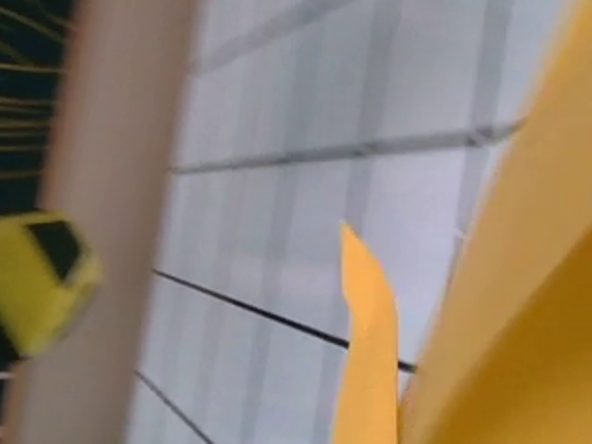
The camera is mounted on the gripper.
* **pixel column 242, row 277 depth from viewpoint (inches):** 21
* **pixel column 174, row 58 depth from viewpoint (inches):** 32
* **straight-line distance pixel column 322, row 349 to pixel column 77, row 130 (inches):** 19
* **farthest of pixel column 322, row 349 and pixel column 77, row 130:** pixel column 77, row 130
* **farther one between pixel column 229, row 27 and pixel column 242, row 197:** pixel column 229, row 27
* **camera depth of pixel column 158, row 35 (inches):** 32
